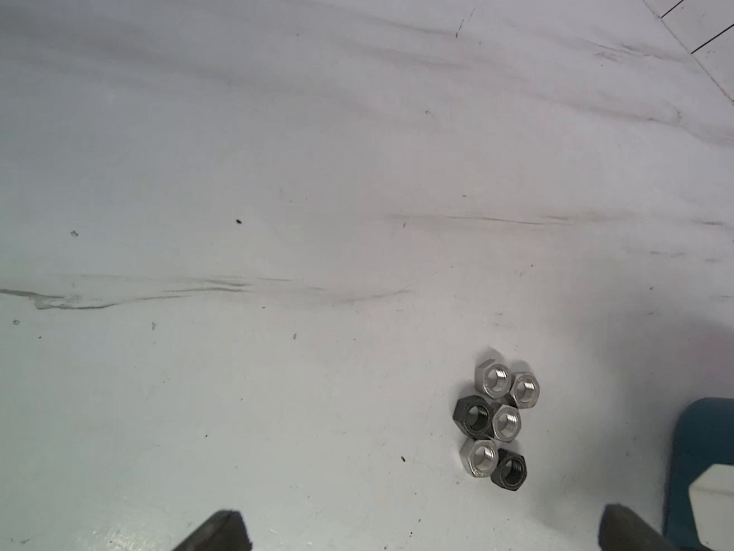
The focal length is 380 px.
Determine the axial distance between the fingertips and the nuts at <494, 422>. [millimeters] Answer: 137mm.
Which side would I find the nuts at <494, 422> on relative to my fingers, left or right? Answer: Right.
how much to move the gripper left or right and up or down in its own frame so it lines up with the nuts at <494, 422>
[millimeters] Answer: 60mm right, 94mm down.
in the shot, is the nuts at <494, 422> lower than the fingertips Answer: No.
